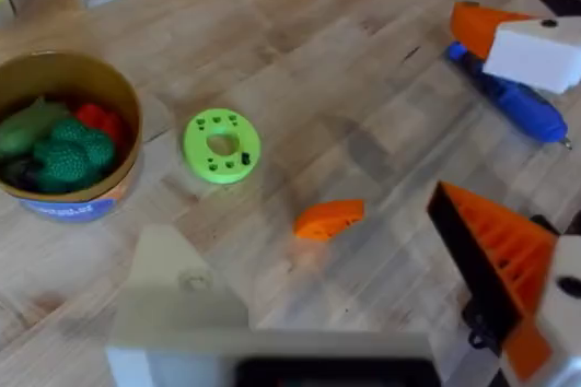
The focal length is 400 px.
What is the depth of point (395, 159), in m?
0.55
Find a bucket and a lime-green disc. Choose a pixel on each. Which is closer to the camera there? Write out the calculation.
Bucket: at (67, 77), depth ~ 40.0 cm
Lime-green disc: at (222, 167), depth ~ 45.8 cm
Comparison: 40.0 < 45.8
Closer to the camera: bucket
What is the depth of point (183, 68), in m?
0.53
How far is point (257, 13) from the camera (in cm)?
60.9
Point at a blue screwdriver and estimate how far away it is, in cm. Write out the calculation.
Location: (526, 108)
Edge pixels: (447, 48), (571, 144)
Apparent span = sqrt((571 - 447)**2 + (144 - 48)**2) = 157 px
True span ~ 25.2 cm
Distance = focal length * true span / apparent span = 400 * 25.2 / 157 = 64.2 cm
